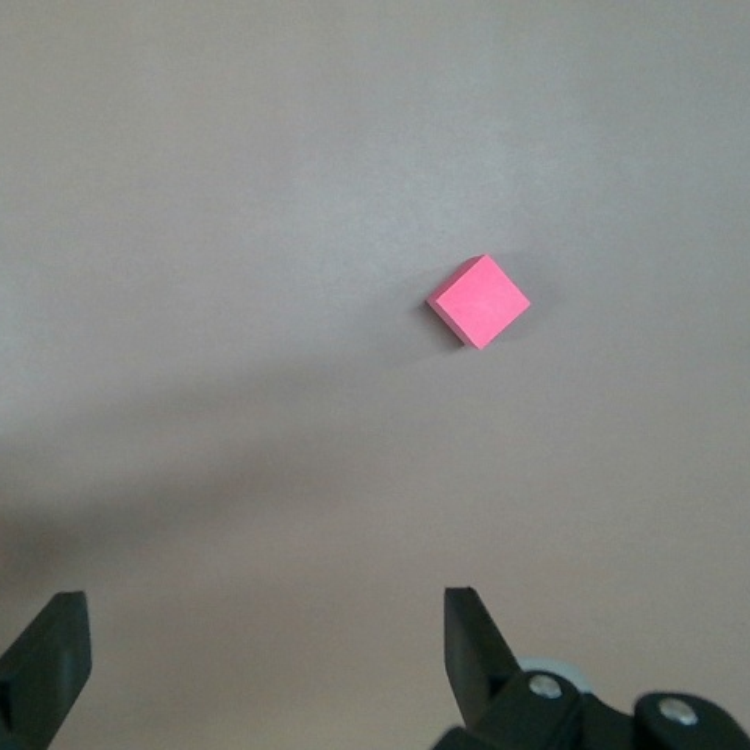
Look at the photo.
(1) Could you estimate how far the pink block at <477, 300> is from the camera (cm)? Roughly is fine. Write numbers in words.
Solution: fifty-three centimetres
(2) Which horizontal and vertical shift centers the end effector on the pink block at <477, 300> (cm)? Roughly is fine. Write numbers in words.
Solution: right sixteen centimetres, up eight centimetres
